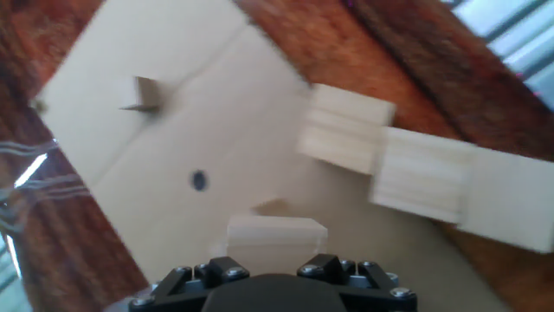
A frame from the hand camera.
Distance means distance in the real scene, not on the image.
The distance of point (35, 165) from point (196, 162) is about 255 millimetres.
In this image, the depth of point (17, 121) is roughly 528 millimetres.
Seen from the camera, point (78, 52) lies at a depth of 475 millimetres.
The vector from point (119, 67) to point (17, 121) has a length of 193 millimetres.
Of point (35, 165) and point (474, 254), the one in front from the camera's view is point (474, 254).
